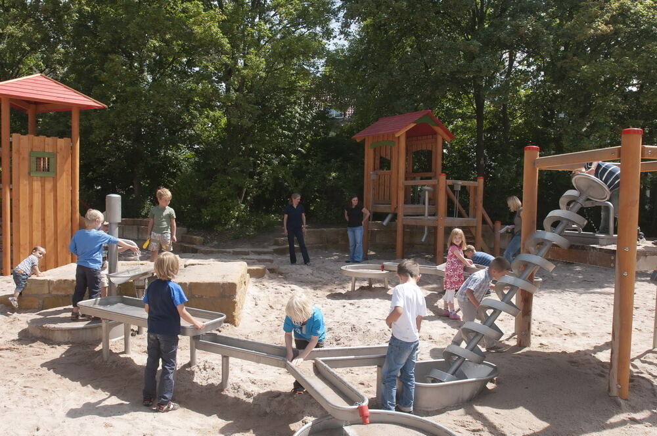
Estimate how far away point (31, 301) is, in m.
6.559
